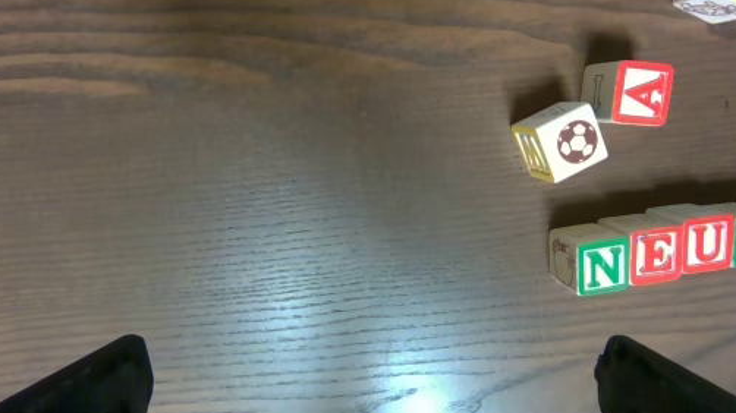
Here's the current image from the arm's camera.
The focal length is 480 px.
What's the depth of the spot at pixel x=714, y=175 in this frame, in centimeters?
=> 27.7
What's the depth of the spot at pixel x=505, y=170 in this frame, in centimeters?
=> 26.1
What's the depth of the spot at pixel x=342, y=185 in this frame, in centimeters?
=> 25.2
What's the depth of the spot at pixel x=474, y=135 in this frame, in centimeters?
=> 25.5
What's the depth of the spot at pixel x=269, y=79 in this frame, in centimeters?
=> 23.7
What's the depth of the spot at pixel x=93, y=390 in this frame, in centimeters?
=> 8.1
